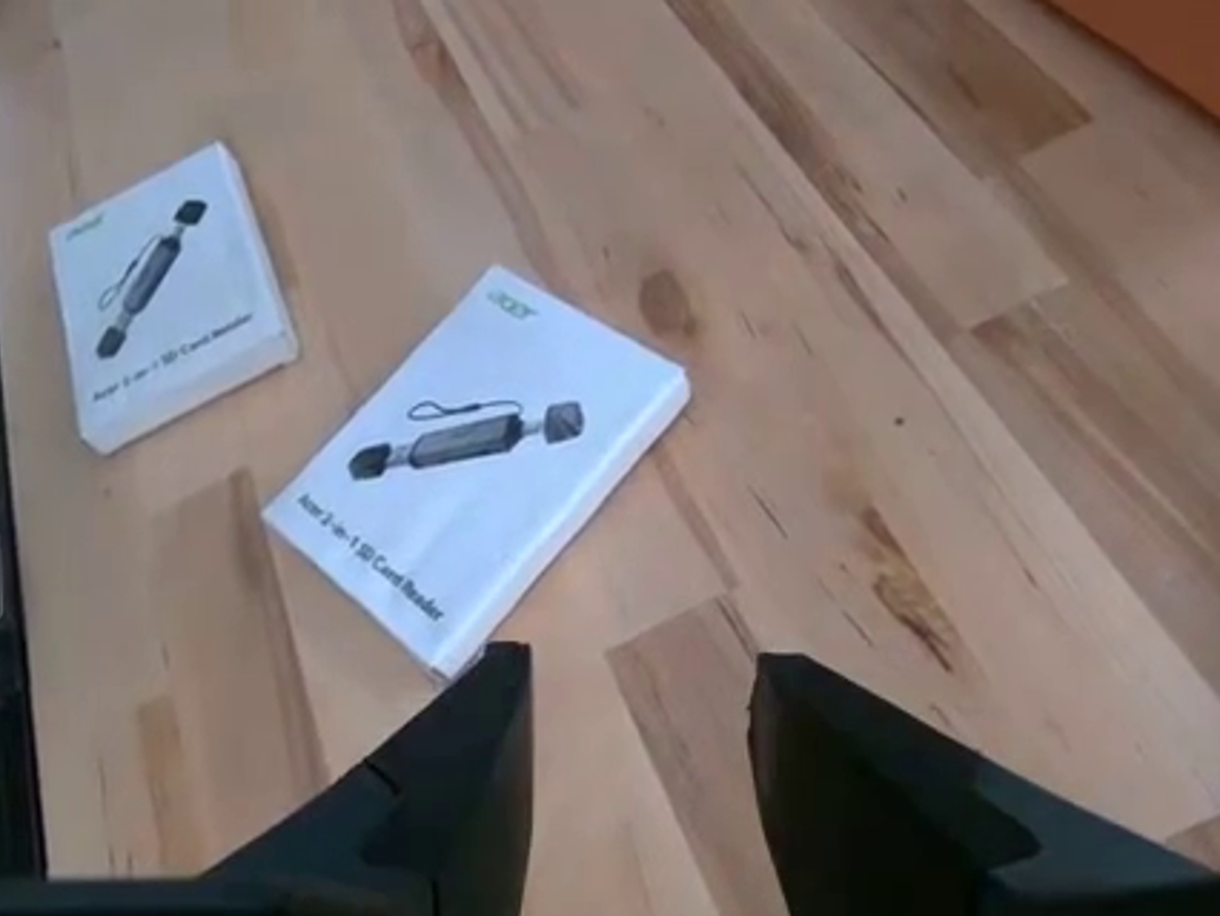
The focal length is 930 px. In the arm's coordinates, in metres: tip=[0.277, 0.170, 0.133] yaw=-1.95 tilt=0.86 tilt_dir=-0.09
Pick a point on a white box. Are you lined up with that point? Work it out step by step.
White box: at (161, 261)
Spot straight below the gripper: (788, 837)
Gap right in the picture ≈ -0.217 m
Gap up in the picture ≈ 0.218 m
Picture right, in the arm's axes = (cos(yaw), sin(yaw)) = (cos(-1.95), sin(-1.95)) = (-0.370, -0.929)
Picture up, in the arm's axes = (-sin(yaw), cos(yaw)) = (0.929, -0.370)
Move = gap right × picture right + gap up × picture up = -0.217 × (-0.370, -0.929) + 0.218 × (0.929, -0.370) = (0.283, 0.121) m
Target = tip + move = (0.277, 0.170) + (0.283, 0.121) = (0.560, 0.291) m
Distance to move = √(0.283² + 0.121²) = 0.308 m
Lined up (within 0.02 m)? 0.308 ≥ 0.02, so no
